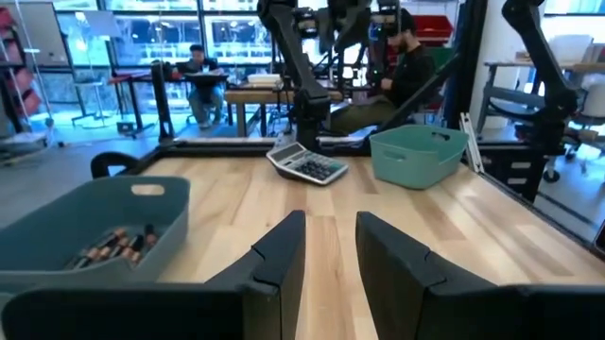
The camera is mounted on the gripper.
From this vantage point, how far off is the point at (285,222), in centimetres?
9.2 centimetres.
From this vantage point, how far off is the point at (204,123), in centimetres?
321.7 centimetres.
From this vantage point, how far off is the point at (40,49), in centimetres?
305.4 centimetres.
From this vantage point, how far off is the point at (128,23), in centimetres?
320.6 centimetres.
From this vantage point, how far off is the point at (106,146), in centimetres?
305.1 centimetres.
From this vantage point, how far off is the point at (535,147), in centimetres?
75.4 centimetres.
